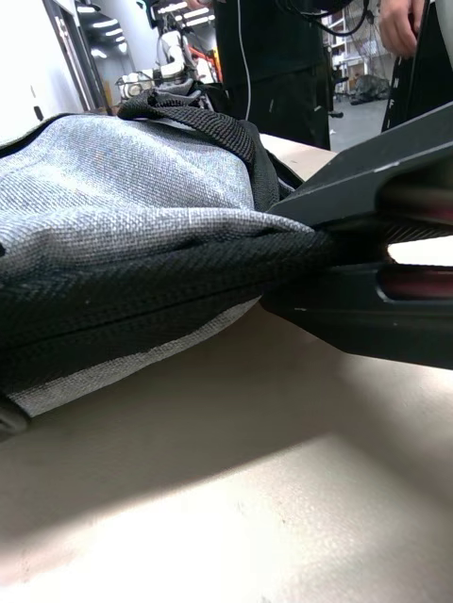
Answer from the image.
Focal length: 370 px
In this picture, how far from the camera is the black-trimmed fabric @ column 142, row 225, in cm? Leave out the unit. 6.2
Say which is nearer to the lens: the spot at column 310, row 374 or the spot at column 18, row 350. spot at column 18, row 350
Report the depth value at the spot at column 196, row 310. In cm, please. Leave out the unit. 6.3
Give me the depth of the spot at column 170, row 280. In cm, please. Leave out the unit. 6.1
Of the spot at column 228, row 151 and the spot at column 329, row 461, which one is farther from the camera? spot at column 228, row 151
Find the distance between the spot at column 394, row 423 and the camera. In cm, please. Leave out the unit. 7.9
